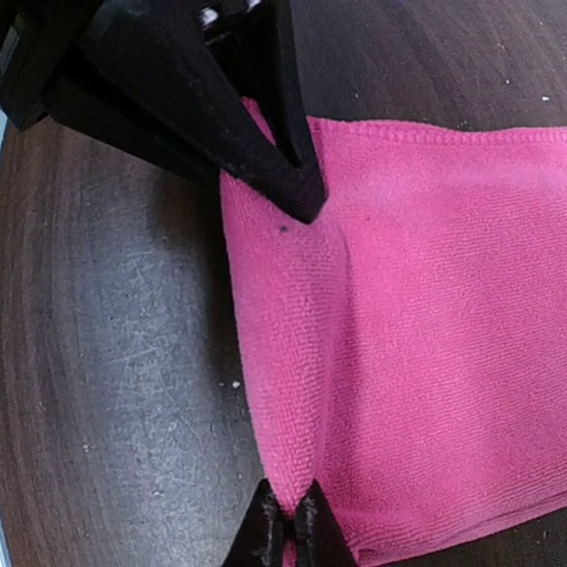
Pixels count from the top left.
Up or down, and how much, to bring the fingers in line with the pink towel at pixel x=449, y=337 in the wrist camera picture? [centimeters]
up by 2.0 centimeters
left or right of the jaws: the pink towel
right
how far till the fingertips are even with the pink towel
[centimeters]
4.3 centimeters
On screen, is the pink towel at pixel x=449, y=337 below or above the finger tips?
above
